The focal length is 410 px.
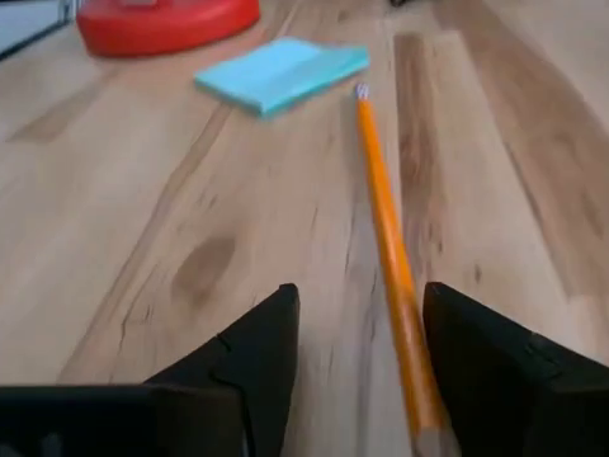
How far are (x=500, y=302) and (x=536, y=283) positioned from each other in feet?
0.044

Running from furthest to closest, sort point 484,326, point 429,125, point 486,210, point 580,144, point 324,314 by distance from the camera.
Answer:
1. point 429,125
2. point 580,144
3. point 486,210
4. point 324,314
5. point 484,326

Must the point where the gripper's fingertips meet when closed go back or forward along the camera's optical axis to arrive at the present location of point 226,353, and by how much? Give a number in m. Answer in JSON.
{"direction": "back", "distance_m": 0.042}

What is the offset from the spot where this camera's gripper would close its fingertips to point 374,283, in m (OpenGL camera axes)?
(0.005, 0.002, -0.015)

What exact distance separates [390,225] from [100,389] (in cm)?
11.4

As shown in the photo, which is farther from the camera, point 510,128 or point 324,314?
point 510,128

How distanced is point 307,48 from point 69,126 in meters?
0.150

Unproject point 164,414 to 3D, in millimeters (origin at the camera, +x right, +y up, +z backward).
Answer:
(-12, -16, -35)

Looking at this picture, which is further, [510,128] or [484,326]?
[510,128]

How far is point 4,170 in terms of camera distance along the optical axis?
20.6 cm

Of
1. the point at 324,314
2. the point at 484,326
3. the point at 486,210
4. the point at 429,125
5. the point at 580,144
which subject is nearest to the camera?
the point at 484,326

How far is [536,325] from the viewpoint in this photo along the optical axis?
105mm

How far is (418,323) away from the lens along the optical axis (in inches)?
4.32

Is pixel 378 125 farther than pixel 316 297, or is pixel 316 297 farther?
pixel 378 125

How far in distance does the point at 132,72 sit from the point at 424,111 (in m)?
0.204

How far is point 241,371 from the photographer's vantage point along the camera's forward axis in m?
0.062

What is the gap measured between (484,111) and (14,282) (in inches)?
8.05

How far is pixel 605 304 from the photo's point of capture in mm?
106

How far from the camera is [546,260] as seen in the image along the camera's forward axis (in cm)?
12.0

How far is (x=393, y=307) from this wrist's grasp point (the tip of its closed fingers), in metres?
0.011

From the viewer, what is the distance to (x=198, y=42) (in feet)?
1.011

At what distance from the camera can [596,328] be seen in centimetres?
10.2

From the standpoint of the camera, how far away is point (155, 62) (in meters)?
0.299

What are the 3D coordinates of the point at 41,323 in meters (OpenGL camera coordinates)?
(-0.080, -0.029, -0.130)

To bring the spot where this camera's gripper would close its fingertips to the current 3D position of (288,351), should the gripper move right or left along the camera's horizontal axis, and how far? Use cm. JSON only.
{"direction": "left", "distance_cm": 2.0}

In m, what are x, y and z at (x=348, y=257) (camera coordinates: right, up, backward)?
(0.014, -0.009, -0.133)

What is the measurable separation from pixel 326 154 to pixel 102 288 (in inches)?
3.99
